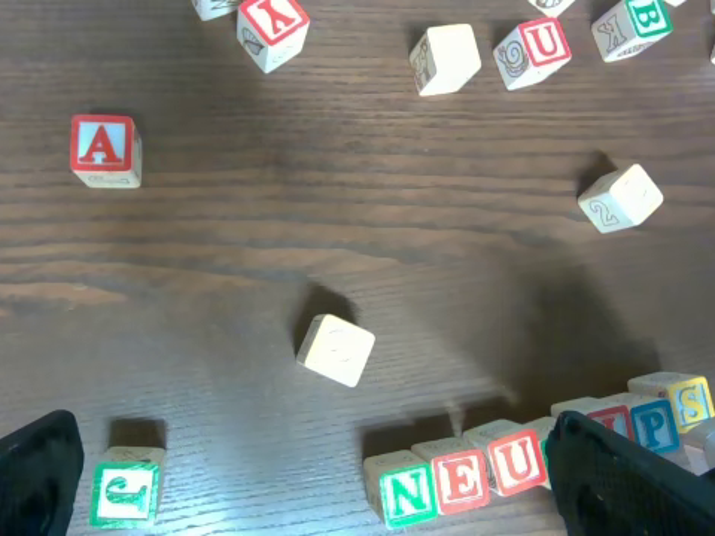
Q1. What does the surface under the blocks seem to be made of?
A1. It seems to be made of dark brown wood, or something with a wood-grain finish.

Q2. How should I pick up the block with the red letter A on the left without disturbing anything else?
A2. Grip it gently by two opposite sides and lift it straight up, since there is open space around it.

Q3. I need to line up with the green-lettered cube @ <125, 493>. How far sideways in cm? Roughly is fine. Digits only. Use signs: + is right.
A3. -9

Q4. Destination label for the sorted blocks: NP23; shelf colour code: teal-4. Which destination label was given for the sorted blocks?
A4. The destination label for the sorted blocks is NP23.

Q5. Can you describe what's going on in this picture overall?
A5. Small letter blocks are scattered over a dark wood-grain surface, with some lined up near the bottom right. Their letters come in colours such as red, green, blue and yellow, and a few blocks show a pale, plain-looking face. Two black gripper fingers reach in from the lower corners.

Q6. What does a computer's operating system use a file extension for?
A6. To help identify the file's type

